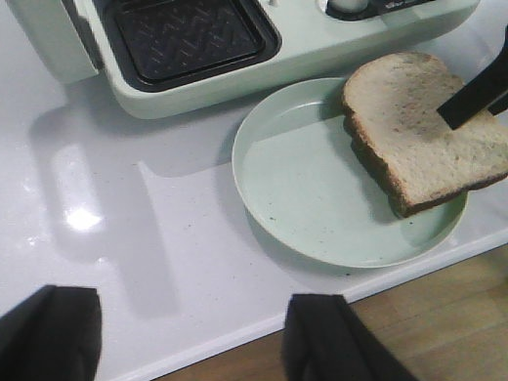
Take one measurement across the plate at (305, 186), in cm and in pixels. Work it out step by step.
True size ≈ 17.7 cm
Opposite edges: (255, 107), (414, 258)
Size in the image = √((414 - 255)² + (258 - 107)²) = 219 px
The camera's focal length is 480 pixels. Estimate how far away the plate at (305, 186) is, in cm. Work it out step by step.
Distance = focal length · true size / size in the image = 480 · 17.7 / 219 = 38.8 cm
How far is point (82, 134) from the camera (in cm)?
43.9
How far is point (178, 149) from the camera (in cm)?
42.6
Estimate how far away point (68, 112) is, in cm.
45.2
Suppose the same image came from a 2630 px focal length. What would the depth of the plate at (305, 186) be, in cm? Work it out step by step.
Distance = focal length · true size / size in the image = 2630 · 17.7 / 219 = 212.6 cm
